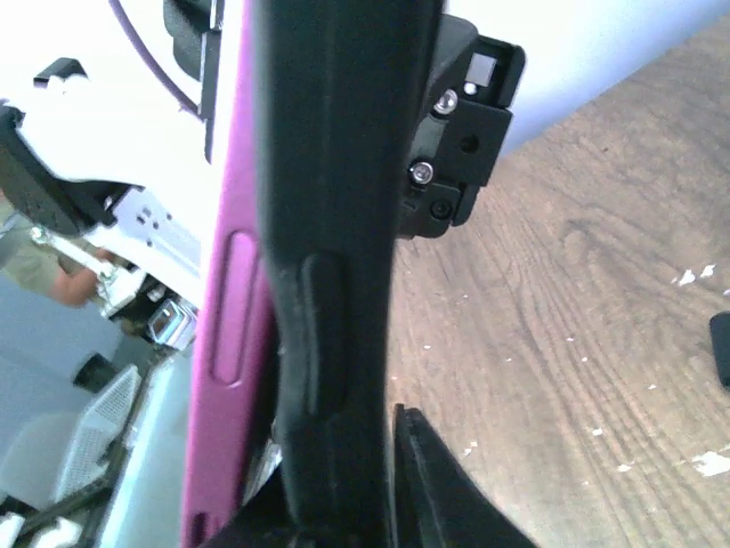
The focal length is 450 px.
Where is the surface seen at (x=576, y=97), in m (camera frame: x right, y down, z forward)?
(0.339, -0.279, 0.699)

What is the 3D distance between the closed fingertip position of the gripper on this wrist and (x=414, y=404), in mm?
418

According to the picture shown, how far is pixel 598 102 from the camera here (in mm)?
629

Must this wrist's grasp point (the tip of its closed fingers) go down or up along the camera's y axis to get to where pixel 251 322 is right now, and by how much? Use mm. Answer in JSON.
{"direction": "up", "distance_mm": 28}

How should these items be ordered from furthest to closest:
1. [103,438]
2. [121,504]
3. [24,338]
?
[24,338] → [103,438] → [121,504]

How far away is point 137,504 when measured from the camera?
27.55 inches

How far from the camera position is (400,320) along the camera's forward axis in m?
0.598

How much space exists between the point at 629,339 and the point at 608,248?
115mm

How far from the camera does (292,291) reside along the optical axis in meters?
0.046

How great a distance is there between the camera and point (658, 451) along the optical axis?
32.9 centimetres

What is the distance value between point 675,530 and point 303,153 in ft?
1.248

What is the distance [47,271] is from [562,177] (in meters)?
1.584

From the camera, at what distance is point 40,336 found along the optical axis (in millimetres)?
3026

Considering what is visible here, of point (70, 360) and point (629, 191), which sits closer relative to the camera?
point (629, 191)

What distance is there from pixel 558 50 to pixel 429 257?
365 millimetres

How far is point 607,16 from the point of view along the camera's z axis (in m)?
0.632

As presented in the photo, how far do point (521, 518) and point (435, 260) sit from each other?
350 mm

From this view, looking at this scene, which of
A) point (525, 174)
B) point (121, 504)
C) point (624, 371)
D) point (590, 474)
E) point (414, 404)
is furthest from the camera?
point (121, 504)

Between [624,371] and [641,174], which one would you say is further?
[641,174]

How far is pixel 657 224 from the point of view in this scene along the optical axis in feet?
1.472

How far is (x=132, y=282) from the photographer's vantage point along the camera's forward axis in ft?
4.649

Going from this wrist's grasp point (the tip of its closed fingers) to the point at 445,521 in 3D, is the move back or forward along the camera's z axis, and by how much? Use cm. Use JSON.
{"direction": "back", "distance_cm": 3.8}

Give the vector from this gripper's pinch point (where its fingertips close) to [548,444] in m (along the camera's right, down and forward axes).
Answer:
(0.158, 0.113, 0.286)

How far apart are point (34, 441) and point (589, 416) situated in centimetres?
147.4

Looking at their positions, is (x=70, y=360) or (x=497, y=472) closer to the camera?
(x=497, y=472)

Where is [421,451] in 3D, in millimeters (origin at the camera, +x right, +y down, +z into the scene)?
(10, 30, 75)

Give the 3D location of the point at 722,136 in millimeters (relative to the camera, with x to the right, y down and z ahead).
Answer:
(381, -146, 467)
